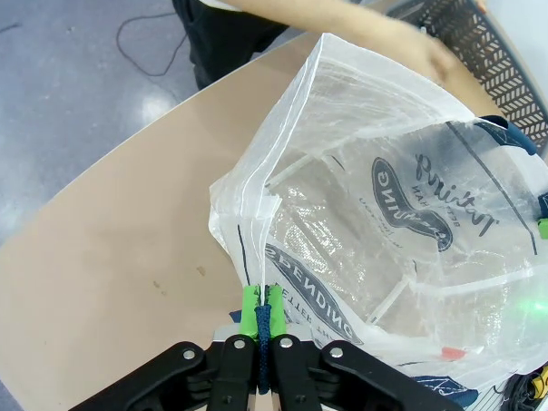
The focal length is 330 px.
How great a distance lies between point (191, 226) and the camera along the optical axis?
393 millimetres

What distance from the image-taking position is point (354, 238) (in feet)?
1.315

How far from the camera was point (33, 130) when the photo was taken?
1.134m

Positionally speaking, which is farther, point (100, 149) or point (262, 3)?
point (100, 149)

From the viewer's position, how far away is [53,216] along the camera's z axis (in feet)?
1.176

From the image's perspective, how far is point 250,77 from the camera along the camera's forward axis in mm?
423

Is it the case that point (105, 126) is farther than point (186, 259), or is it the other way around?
point (105, 126)

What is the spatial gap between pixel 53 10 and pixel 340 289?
5.888 ft

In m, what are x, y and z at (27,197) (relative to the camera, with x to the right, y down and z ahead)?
(-1.035, -0.039, 1.112)

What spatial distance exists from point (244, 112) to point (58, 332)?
0.386 metres

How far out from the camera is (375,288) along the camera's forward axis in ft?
1.296

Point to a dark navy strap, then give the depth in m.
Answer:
(263, 338), 0.111 m

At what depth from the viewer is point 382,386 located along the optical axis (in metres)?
0.079

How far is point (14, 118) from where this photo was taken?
1117 millimetres

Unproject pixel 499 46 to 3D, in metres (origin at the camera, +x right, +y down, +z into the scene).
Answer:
(0.385, -0.273, 0.421)

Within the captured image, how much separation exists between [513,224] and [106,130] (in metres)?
1.346

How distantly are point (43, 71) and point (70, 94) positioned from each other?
0.746ft

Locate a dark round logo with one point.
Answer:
(398,192)

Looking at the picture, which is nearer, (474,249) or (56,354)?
(474,249)
